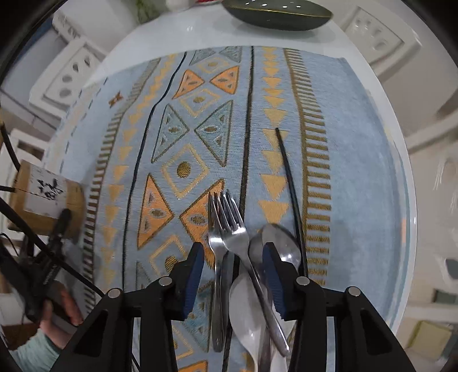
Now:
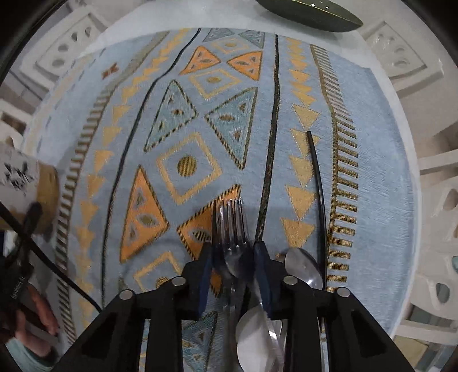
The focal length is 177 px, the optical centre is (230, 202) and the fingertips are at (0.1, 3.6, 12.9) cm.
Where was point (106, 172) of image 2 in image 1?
[124, 181]
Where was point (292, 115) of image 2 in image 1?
[263, 117]
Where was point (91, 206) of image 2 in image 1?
[113, 209]
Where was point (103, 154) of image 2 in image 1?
[120, 168]
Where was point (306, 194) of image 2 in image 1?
[278, 179]
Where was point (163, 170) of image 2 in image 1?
[166, 175]
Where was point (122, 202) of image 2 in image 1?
[138, 202]
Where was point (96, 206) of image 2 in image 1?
[117, 208]
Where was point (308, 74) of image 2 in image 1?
[280, 78]
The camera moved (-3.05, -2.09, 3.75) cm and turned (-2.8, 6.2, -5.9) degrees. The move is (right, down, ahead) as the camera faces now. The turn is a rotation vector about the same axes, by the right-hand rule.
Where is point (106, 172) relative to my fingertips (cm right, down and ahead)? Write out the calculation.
Same point in image 1: (124, 181)
Lens distortion: noticeable, but triangulation still works here
Corrected for the turn = (124, 181) rotated by (2.8, -6.2, 5.9) degrees = (98, 157)
Shift in y = 157 - 172 = -15 px
Pixels from centre = 157 - 202 = -45 px
Depth = (focal length * move down - pixels from centre * move ahead) / shift = (177 * (-2.09) - (-45) * 3.75) / (-15) = (-369.93 - (-168.75)) / (-15) = -201.18 / (-15) = 13.4 cm
Right of the camera ≈ -11.5 cm
Down from the camera ≈ -2.8 cm
From the fingertips = (right, down, depth) - fingertips = (-11.5, -2.8, 13.4) - (0.1, 3.6, 12.9) = (-11.6, -6.4, 0.5) cm
Between the fingers? no
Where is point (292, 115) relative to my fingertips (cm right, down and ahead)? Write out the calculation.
Same point in image 1: (263, 117)
Lens distortion: too large to triangulate
Depth by eye ≈ 14.8 cm
Right of the camera ≈ 6.0 cm
Down from the camera ≈ -8.4 cm
From the fingertips = (right, down, depth) - fingertips = (6.0, -8.4, 14.8) - (0.1, 3.6, 12.9) = (5.9, -12.0, 1.9) cm
Between the fingers? no
